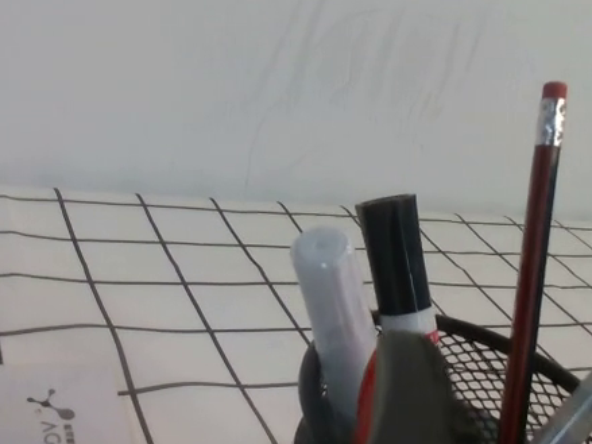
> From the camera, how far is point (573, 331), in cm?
approx. 49.1 cm
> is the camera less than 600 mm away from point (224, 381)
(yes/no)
yes
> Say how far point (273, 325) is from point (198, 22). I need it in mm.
approx. 174 mm
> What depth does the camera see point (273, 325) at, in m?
approx. 0.398 m
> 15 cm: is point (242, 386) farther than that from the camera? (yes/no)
yes
